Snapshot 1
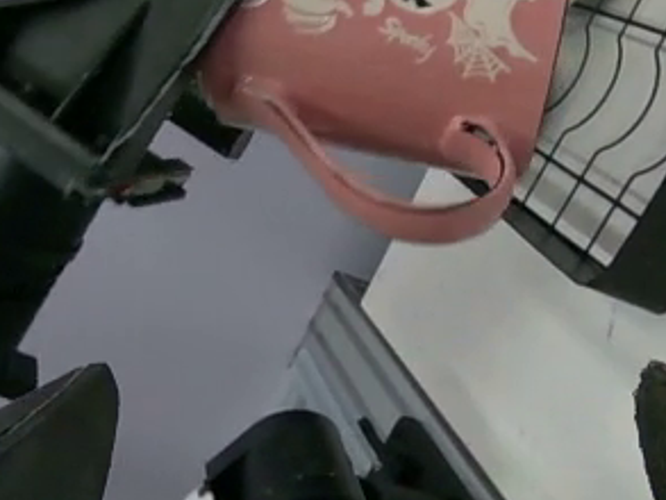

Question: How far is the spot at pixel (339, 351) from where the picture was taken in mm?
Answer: Close to 715 mm.

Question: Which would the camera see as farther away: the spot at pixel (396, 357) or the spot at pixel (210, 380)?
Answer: The spot at pixel (210, 380), it's more distant.

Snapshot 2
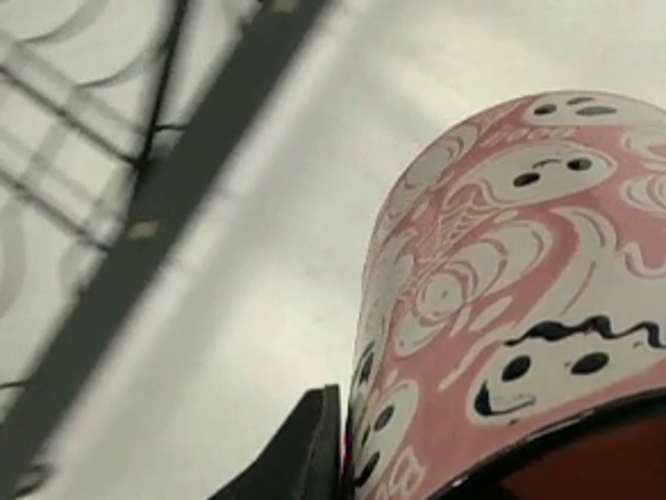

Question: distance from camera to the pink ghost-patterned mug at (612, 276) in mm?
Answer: Roughly 102 mm from the viewpoint.

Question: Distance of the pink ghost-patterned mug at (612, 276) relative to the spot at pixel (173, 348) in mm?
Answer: I'd say 292 mm.

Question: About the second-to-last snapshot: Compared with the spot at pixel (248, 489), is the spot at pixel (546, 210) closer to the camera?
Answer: no

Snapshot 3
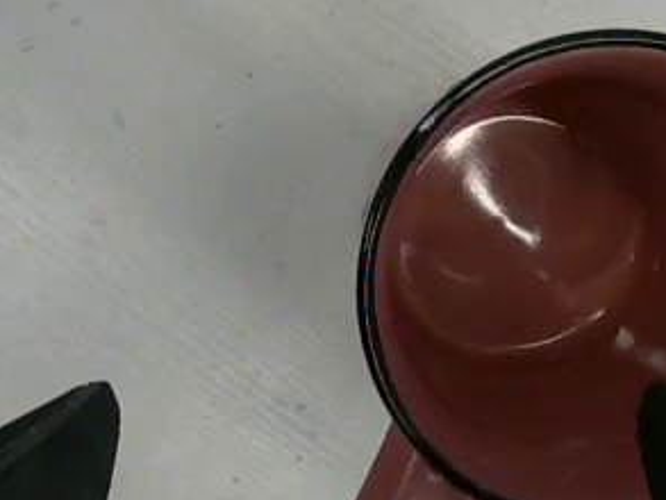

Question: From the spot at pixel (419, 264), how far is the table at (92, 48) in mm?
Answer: Roughly 113 mm.

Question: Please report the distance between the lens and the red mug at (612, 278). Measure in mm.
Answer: The red mug at (612, 278) sits about 256 mm away.

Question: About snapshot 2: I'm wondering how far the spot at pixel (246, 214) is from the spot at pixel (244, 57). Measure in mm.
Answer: Approximately 81 mm.

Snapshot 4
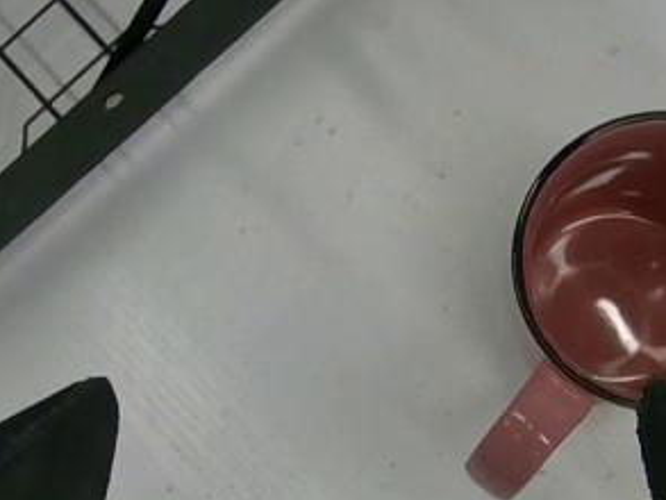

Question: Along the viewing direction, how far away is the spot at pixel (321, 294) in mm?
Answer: Depth: 382 mm.

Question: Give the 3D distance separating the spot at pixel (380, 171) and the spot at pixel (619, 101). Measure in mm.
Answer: The distance is about 105 mm.

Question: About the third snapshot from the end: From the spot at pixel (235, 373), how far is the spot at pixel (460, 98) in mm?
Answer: About 141 mm.

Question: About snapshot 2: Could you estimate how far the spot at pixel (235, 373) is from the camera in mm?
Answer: Close to 365 mm.

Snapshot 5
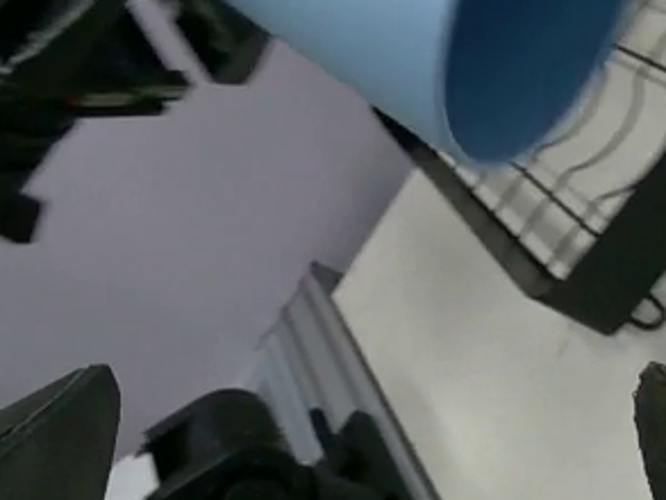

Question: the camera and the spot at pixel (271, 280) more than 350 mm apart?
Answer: yes

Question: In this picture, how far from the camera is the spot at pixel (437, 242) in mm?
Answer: The depth is 630 mm.

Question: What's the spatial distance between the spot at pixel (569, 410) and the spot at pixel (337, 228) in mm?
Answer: That's roughly 343 mm.

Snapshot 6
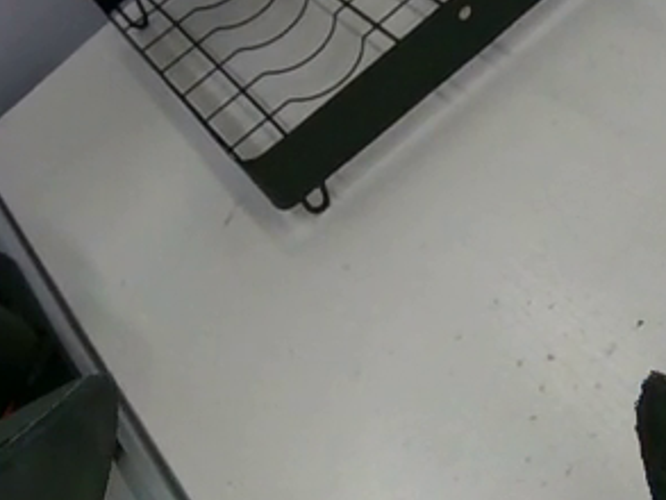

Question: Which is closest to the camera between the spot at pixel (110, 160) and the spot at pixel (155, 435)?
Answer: It looks like the spot at pixel (155, 435) is nearer.

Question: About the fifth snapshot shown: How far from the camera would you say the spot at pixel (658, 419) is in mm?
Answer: It's 143 mm away.

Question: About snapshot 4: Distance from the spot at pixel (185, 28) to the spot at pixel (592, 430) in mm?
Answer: Approximately 225 mm.

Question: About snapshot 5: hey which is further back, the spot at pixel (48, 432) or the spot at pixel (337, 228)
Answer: The spot at pixel (337, 228) sits farther back.

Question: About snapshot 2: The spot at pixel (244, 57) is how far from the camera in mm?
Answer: 302 mm, roughly.

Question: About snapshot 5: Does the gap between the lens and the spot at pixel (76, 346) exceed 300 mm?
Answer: yes

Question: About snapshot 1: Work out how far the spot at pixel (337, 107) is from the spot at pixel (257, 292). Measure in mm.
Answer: 479 mm

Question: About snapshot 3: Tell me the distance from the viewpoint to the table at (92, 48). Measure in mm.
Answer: The depth is 261 mm.

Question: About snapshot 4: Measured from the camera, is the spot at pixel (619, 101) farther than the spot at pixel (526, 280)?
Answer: yes

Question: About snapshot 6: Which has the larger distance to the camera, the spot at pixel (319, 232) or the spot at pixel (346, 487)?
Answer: My answer is the spot at pixel (319, 232).

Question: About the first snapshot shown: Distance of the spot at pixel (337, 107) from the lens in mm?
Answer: Its depth is about 280 mm.

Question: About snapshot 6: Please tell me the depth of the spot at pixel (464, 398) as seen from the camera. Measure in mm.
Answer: I'd say 439 mm.

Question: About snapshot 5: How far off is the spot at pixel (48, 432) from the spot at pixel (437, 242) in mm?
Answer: About 520 mm, straight-line.

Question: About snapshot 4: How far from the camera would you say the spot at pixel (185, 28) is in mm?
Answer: That's 346 mm.

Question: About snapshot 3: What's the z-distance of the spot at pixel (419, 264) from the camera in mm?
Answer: Roughly 258 mm.

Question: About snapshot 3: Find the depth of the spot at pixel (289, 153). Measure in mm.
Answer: Estimated at 263 mm.

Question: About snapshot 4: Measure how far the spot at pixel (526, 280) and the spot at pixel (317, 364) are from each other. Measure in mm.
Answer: About 140 mm, straight-line.

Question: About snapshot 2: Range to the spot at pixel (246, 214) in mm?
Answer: 366 mm from the camera.

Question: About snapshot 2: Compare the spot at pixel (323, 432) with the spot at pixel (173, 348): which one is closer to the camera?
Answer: That would be the spot at pixel (323, 432).

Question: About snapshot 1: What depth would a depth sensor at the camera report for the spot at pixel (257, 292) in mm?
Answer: The camera is 748 mm from the spot at pixel (257, 292).

